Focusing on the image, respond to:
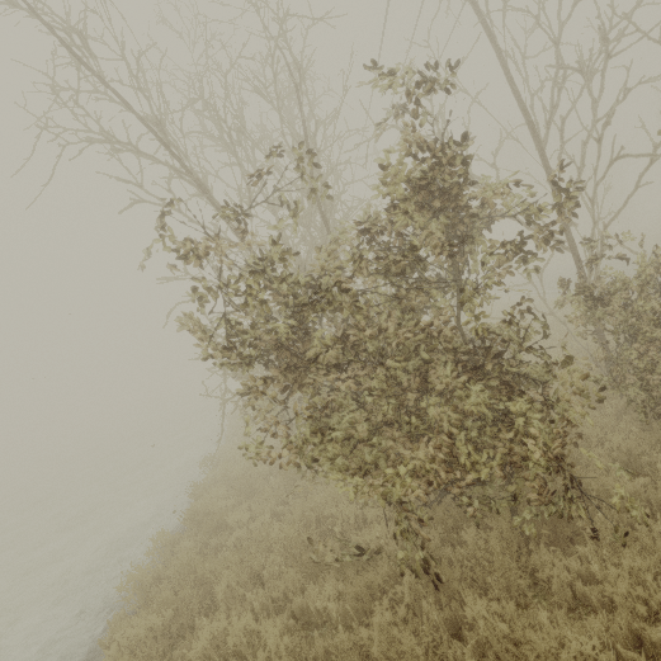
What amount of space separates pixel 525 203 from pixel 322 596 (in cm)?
561

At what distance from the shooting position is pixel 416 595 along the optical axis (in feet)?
16.5

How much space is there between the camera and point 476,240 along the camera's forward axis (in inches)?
193

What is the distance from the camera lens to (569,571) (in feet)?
15.7

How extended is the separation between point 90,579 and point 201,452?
7926 mm

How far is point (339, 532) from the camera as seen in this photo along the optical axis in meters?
7.52

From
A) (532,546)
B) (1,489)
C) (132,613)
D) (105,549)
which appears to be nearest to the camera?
(532,546)

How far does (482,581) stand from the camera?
5.03 metres

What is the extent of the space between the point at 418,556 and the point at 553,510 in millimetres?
1740

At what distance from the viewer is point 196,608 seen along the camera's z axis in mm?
6457

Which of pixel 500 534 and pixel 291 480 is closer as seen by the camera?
pixel 500 534

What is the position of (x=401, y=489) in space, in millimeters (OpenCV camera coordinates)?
(717, 1587, 4163)

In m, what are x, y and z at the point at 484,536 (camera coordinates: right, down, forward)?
(2.01, 2.68, 5.42)

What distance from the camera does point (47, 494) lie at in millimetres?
22081

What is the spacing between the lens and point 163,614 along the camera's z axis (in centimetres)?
627

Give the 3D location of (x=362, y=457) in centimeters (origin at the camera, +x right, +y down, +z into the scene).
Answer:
(37, 147, 481)

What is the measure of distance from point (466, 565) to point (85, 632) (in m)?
7.07

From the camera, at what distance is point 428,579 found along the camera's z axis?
16.7 feet

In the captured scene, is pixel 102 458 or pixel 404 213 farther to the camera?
pixel 102 458

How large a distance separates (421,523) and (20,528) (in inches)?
795

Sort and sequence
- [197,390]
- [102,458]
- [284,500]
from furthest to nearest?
[197,390] → [102,458] → [284,500]

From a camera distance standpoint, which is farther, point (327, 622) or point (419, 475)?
point (327, 622)

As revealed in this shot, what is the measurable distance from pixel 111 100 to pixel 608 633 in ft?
32.3
